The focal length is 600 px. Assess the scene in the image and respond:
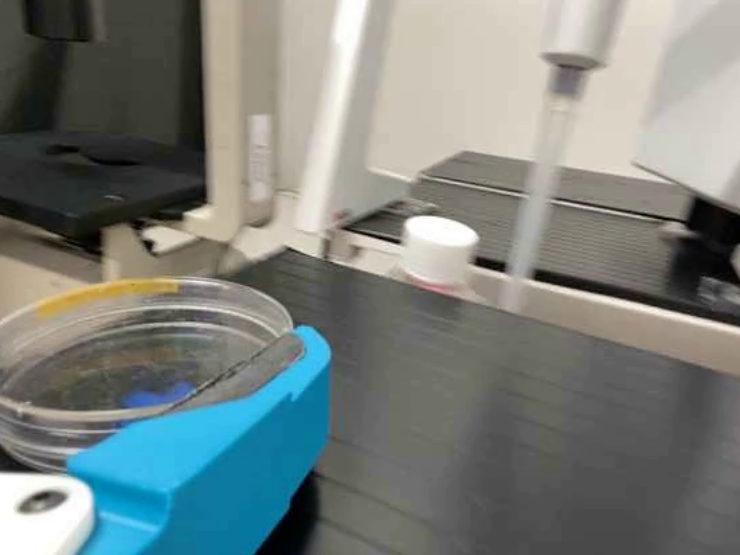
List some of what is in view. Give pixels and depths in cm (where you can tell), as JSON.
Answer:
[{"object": "petri dish", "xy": [82, 366]}, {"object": "pipette", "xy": [584, 16], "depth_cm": 30.1}, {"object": "white-capped bottle", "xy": [439, 249], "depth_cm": 32.8}]

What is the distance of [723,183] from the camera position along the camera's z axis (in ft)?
1.351

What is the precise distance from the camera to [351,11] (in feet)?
1.210

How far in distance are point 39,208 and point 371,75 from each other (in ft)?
0.689

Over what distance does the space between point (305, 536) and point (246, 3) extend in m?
0.280

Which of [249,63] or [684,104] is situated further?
[684,104]

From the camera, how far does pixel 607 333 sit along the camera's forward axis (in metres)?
0.352

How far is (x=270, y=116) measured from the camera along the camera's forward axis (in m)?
0.372

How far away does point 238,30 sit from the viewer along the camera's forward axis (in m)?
0.328

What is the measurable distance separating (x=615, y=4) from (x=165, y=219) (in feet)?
0.914

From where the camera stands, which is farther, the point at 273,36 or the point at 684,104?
the point at 684,104

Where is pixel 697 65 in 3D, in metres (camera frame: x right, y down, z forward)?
(0.267, -0.173, 0.490)

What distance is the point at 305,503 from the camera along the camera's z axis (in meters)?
0.164

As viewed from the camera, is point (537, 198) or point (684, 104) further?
point (684, 104)

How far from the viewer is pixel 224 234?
1.222ft

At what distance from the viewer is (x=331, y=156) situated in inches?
14.97

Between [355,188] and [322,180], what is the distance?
0.039 metres

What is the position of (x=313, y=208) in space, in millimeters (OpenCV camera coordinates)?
(-36, -43, 384)
